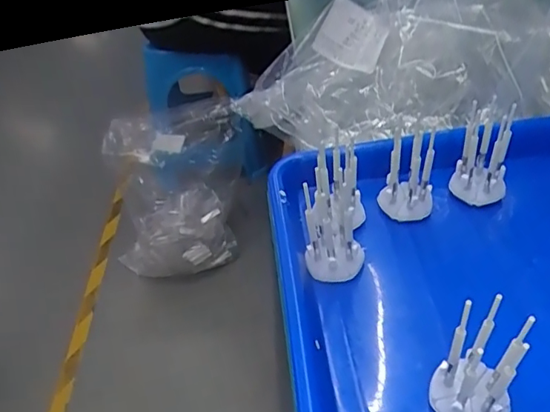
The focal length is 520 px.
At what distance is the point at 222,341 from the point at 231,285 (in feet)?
0.852

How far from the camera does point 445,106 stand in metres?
0.437

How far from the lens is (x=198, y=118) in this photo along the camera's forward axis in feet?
4.353

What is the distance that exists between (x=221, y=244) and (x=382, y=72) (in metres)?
1.024

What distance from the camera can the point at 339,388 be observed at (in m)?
0.291

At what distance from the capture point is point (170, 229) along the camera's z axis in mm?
1330

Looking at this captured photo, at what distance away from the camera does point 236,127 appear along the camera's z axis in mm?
1286

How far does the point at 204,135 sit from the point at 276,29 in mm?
522

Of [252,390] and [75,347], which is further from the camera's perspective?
[75,347]

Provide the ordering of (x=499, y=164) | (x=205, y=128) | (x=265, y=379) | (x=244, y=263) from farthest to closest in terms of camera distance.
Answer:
1. (x=244, y=263)
2. (x=205, y=128)
3. (x=265, y=379)
4. (x=499, y=164)

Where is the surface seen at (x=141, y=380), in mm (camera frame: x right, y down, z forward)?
(-303, 396, 1182)

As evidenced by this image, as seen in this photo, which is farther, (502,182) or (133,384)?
(133,384)

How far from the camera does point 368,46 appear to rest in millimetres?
435

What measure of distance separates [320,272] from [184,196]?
107.4 cm

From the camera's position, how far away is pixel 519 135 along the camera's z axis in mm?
430

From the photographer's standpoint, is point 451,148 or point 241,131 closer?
point 451,148

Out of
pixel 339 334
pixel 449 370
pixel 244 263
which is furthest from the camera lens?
pixel 244 263

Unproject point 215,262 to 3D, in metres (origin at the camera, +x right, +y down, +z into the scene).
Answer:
(-0.161, 0.153, 1.405)

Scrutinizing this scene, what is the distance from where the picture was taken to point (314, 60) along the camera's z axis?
0.465 metres

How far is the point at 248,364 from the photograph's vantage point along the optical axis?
3.720 feet

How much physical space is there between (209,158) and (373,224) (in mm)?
914

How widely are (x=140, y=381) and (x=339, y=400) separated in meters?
0.998

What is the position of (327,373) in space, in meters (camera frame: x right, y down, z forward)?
(0.030, 0.095, 0.296)
